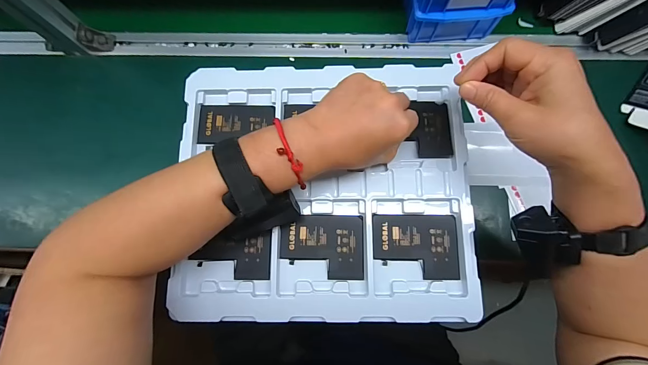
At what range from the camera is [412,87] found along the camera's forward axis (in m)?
0.360

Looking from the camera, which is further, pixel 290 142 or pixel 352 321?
pixel 352 321

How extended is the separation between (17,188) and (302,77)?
1.442ft

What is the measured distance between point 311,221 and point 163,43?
1.287 feet

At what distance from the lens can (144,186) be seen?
241 millimetres

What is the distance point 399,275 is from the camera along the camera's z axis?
32.8cm

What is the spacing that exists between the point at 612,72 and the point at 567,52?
0.395 m

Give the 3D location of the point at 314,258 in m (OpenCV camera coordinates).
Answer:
(-0.011, 0.081, 0.331)

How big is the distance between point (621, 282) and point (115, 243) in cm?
41.3

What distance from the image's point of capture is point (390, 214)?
0.339 meters

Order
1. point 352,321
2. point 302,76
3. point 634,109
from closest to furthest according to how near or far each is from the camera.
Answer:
point 352,321
point 302,76
point 634,109

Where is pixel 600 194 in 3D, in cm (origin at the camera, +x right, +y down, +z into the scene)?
(21.9, 0.9, 24.4)

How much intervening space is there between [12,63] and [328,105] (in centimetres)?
53.9

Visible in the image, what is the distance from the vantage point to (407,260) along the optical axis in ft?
1.082

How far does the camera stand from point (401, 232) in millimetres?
333

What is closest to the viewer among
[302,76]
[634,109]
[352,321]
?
[352,321]

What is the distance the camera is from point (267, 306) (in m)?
0.313

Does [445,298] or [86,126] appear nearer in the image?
[445,298]

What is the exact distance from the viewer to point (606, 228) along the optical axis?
0.254 m

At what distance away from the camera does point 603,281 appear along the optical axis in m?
0.273

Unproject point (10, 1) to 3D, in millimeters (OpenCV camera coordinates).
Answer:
(-389, -224, 383)

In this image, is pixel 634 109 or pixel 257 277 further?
pixel 634 109
